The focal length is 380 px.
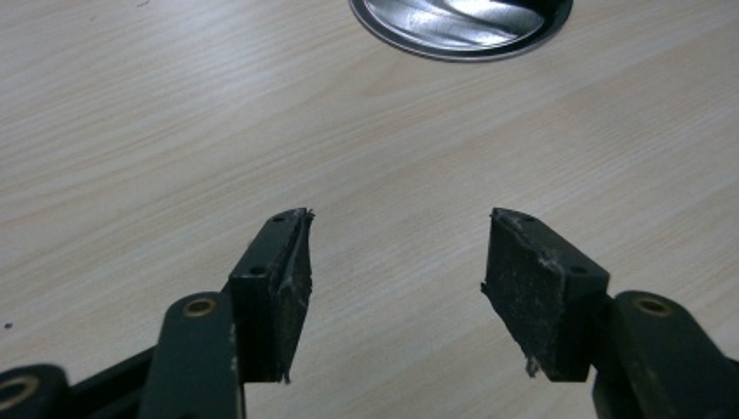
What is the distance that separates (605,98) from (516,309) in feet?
0.578

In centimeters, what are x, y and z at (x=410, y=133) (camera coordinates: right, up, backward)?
(2.1, 4.0, -20.0)

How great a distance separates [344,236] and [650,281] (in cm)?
13.5

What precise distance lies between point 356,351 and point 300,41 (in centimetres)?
18.5

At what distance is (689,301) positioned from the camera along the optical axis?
0.516 ft

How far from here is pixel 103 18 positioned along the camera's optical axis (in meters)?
0.249

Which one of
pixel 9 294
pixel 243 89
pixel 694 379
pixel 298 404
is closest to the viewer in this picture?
pixel 694 379

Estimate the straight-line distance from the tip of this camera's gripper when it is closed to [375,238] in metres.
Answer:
0.061

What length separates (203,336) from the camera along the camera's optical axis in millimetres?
61

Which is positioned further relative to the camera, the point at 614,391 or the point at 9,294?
the point at 9,294

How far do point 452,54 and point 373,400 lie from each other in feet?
0.613

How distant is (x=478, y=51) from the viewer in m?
0.222

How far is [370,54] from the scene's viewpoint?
0.226 metres

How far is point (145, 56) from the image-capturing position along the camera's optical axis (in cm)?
23.1

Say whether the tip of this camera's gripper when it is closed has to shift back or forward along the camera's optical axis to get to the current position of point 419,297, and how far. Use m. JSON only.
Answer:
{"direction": "forward", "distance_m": 0.047}

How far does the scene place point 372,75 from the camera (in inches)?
8.61

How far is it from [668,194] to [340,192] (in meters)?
0.157

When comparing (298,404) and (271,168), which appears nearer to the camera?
(298,404)

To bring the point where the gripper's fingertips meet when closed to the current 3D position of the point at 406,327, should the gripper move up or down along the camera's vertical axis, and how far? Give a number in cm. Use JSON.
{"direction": "down", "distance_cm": 4.1}

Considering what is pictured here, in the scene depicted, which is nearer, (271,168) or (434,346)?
(434,346)

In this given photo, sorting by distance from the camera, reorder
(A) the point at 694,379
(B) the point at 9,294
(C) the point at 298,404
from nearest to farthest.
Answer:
(A) the point at 694,379
(C) the point at 298,404
(B) the point at 9,294

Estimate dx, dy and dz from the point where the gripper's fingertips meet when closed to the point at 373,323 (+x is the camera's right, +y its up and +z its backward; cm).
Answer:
(-0.8, -4.0, -4.3)

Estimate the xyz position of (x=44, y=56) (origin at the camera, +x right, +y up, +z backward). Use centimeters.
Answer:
(-20.2, 9.5, -23.3)

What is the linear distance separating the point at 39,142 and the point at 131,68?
0.211 ft

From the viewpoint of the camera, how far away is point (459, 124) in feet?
0.662

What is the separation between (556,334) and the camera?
0.072 metres

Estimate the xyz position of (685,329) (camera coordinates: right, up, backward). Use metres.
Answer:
(0.050, -0.019, -0.060)
